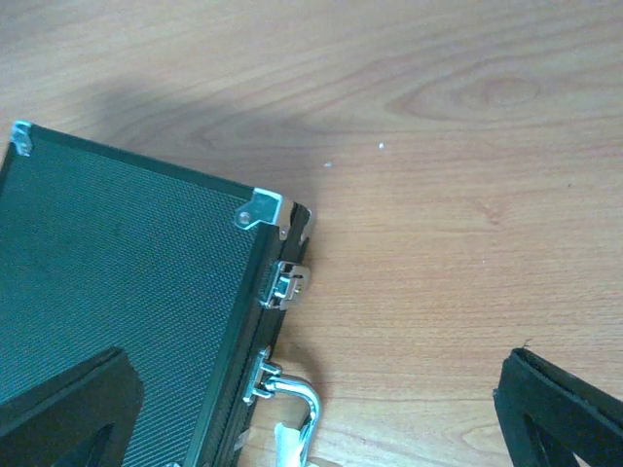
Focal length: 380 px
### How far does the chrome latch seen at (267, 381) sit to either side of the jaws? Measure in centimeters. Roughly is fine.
left: 3

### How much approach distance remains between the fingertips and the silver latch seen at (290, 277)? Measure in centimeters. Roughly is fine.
11

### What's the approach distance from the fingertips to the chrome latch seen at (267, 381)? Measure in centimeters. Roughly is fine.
9

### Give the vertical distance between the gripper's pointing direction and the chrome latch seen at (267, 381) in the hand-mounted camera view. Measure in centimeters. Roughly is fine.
down: 10

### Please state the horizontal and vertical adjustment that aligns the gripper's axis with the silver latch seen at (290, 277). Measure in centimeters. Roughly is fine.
left: 1, down: 4

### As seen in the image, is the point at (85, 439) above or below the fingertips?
below

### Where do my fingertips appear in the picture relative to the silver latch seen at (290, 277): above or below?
below

